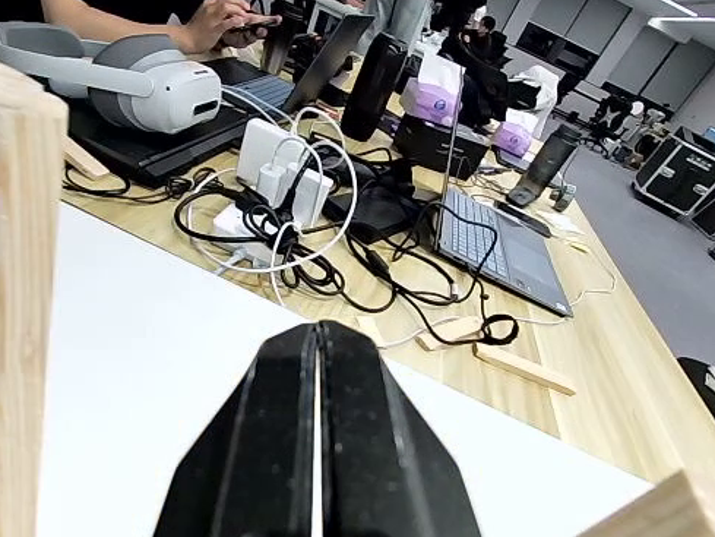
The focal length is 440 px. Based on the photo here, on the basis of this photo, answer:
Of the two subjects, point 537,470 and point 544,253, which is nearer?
point 537,470

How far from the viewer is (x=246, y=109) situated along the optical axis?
854 mm

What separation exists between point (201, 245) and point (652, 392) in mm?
627

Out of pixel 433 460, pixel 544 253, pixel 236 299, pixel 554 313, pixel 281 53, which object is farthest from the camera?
pixel 281 53

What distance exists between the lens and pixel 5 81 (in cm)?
9.5

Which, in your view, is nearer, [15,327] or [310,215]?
[15,327]

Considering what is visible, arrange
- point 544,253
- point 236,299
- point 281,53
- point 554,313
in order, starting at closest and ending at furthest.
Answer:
1. point 236,299
2. point 554,313
3. point 544,253
4. point 281,53

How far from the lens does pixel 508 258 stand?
2.537 ft

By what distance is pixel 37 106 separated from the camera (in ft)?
0.300

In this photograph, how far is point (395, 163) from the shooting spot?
0.833 metres

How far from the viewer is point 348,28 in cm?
94.0

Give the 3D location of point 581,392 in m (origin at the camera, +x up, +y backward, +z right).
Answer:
(-0.154, -0.562, 0.273)

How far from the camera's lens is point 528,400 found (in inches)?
20.04

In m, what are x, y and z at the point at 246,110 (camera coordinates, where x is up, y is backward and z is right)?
(0.294, -0.844, -0.210)

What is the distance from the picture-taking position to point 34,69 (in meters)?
0.547

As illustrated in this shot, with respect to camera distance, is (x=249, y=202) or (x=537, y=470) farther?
(x=249, y=202)

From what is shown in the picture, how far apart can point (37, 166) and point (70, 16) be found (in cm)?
100.6

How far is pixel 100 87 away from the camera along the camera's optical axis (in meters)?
0.542

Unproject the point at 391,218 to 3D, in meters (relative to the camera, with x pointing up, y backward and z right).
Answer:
(0.077, -0.716, 0.052)

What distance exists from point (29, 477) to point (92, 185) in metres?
0.436

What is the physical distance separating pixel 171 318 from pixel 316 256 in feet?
0.637

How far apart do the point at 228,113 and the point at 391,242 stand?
1.207ft

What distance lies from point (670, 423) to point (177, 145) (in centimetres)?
74.5
